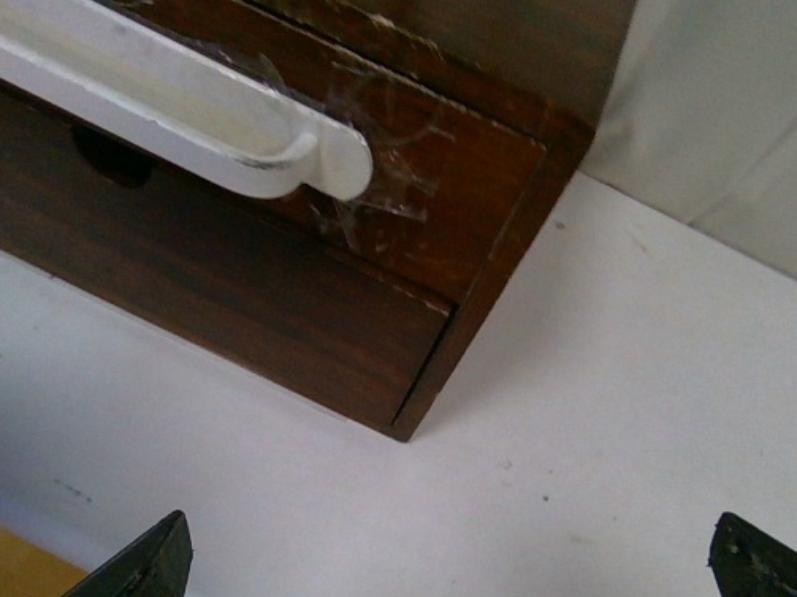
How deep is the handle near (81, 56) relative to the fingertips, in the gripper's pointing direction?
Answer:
0.177m
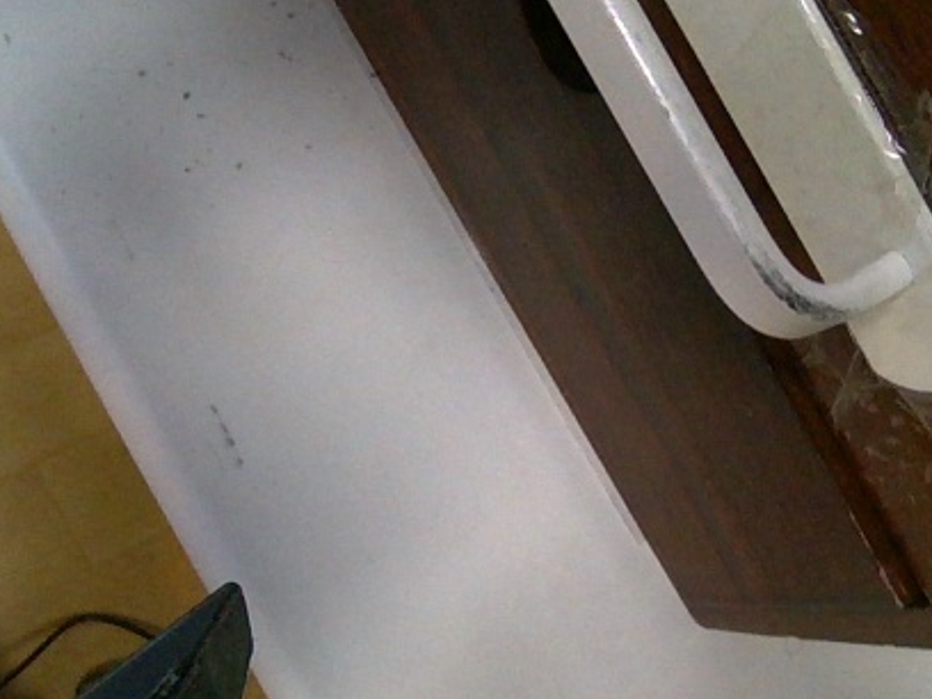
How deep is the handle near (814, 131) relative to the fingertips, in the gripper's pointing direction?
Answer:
0.092m
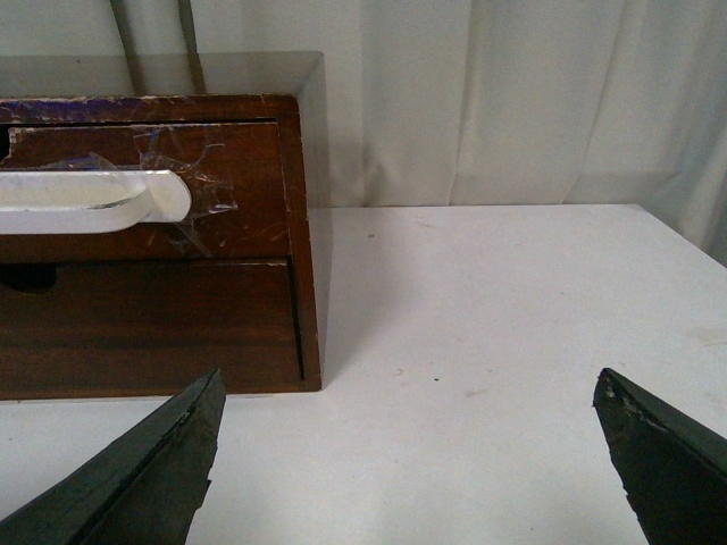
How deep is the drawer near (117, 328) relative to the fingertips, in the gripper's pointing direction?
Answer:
0.168m
